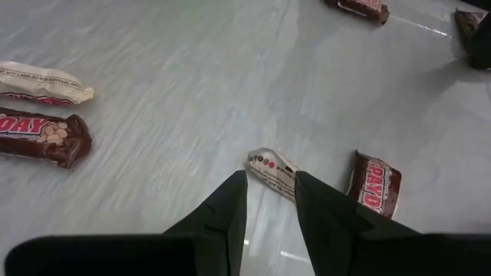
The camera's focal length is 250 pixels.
[request] Say whether the arm needs to shift left or right to align with the dark brown candy bar at 40,136. Use a full sentence.
[reply] With the gripper as reference, the dark brown candy bar at 40,136 sits to the left.
[request] How far in the gripper's pointing direction does the dark brown candy bar at 40,136 lie beyond the fingertips? Use a full sentence.
[reply] Along the gripper's pointing direction, the dark brown candy bar at 40,136 lies ahead of the fingertips by 55 mm.
